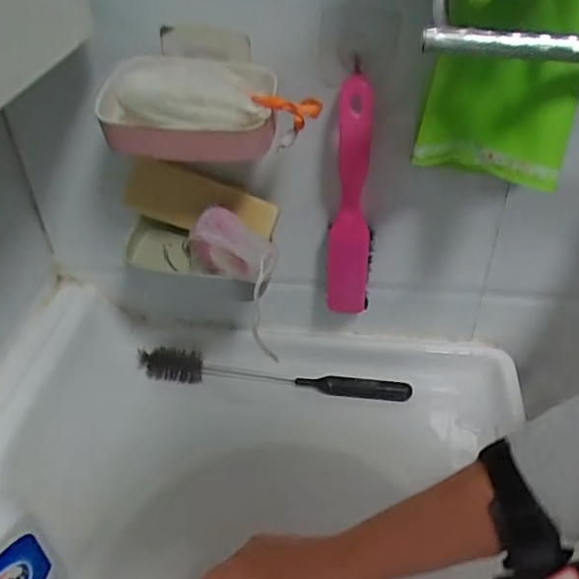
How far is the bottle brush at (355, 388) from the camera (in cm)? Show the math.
Edges: (137, 360), (412, 395)
Physical span parallel to the image plane ~ 29.9 cm
Span in pixels = sqrt((412 - 137)**2 + (395 - 360)**2) = 277 px
Focal length ~ 590 px
Distance from the camera = focal length * physical span / span in pixels = 590 * 29.9 / 277 = 63.7 cm
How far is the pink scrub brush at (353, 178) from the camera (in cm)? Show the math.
Edges: (353, 73), (347, 314)
Physical span parallel to the image plane ~ 21.9 cm
Span in pixels = sqrt((353 - 347)**2 + (314 - 73)**2) = 241 px
Distance from the camera = focal length * physical span / span in pixels = 590 * 21.9 / 241 = 53.6 cm
